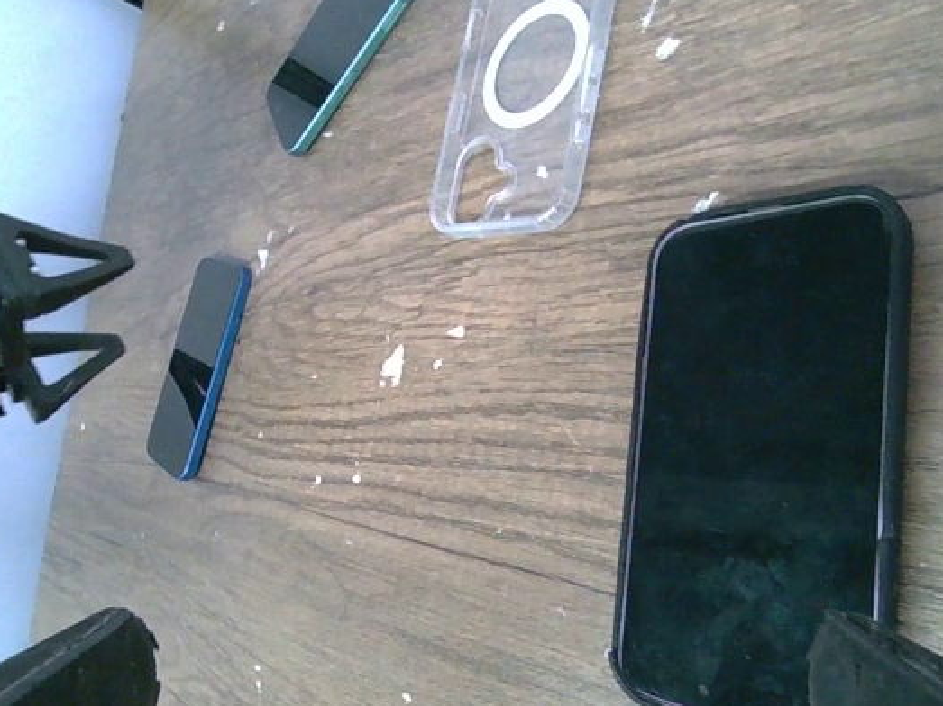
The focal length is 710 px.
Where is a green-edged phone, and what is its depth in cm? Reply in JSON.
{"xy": [339, 49], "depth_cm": 40.1}
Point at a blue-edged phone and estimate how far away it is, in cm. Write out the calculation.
Position in the image: (199, 364)
Edge pixels: (168, 472), (230, 258)
Span in pixels = √((230 - 168)² + (472 - 258)²) = 223 px
Physical span ≈ 14.9 cm
Depth = focal length × physical span / span in pixels = 710 × 14.9 / 223 = 47.4 cm
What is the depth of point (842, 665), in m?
0.09
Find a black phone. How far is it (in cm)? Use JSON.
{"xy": [772, 463], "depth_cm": 19.2}
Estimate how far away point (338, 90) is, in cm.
40.0
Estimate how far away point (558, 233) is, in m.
0.28
